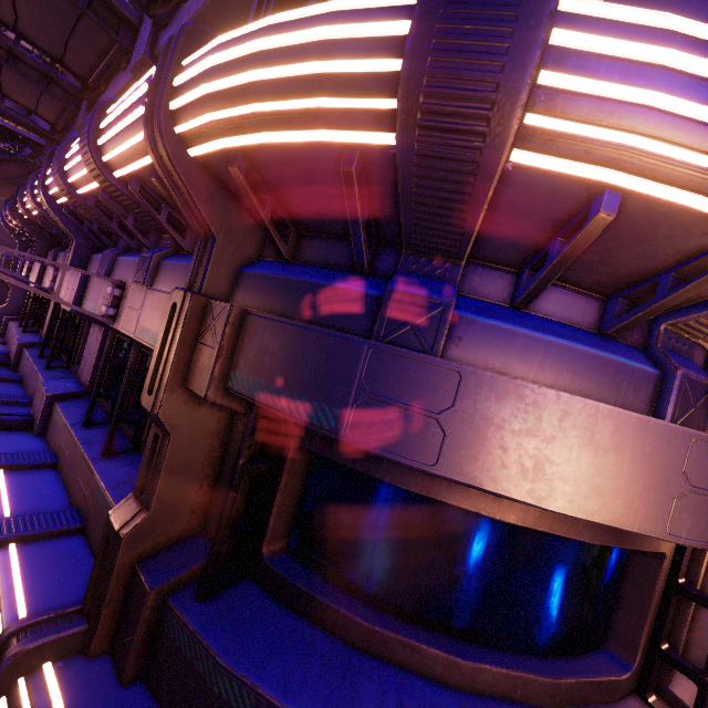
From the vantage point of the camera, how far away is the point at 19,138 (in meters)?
19.3

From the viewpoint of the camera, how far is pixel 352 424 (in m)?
2.22

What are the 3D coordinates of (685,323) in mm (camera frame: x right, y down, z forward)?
(2289, -210, 2445)

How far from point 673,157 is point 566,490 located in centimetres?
169

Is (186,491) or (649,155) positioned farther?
(186,491)

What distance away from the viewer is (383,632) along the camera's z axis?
258 cm

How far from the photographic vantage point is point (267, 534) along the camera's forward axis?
301 cm

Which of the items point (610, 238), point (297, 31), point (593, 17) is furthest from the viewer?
point (610, 238)

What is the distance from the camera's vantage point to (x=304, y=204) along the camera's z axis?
2.60m

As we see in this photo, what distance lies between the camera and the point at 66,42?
26.3 feet

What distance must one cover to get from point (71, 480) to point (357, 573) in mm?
4355

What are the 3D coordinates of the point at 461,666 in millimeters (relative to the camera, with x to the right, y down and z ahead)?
(761, 2205, 2498)

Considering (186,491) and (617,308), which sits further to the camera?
(186,491)

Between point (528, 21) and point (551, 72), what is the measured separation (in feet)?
0.69

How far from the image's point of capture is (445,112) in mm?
1584

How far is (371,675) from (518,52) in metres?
3.65

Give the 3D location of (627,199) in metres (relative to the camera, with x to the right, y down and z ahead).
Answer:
(1.36, -0.76, 1.75)

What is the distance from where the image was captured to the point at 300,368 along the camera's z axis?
2396mm

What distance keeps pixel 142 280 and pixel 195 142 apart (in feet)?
7.15

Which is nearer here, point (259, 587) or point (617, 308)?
point (617, 308)

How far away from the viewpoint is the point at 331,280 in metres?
2.60

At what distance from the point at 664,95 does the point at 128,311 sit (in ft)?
17.3

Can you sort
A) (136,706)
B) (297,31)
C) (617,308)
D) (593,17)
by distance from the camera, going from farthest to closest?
(136,706) > (617,308) > (297,31) > (593,17)
